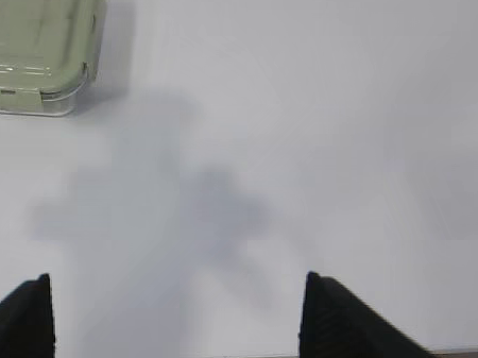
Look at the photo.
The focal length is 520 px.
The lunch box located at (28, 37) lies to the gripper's left.
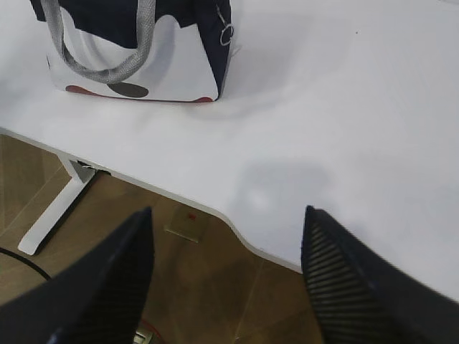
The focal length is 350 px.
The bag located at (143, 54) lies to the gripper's left.
